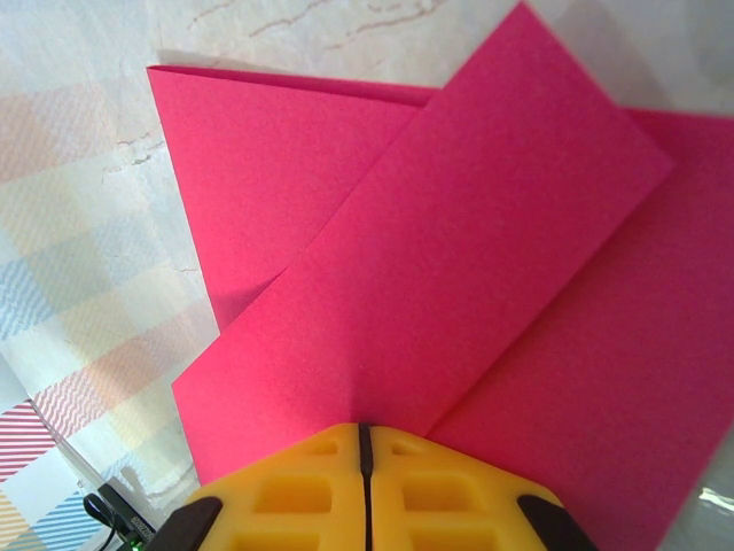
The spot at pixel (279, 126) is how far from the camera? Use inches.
2.6 inches
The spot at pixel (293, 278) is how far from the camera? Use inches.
2.9 inches
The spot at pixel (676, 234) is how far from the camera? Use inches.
1.7 inches
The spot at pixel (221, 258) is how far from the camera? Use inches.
3.5 inches
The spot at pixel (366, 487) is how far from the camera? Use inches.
2.5 inches
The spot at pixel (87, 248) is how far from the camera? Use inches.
5.9 inches
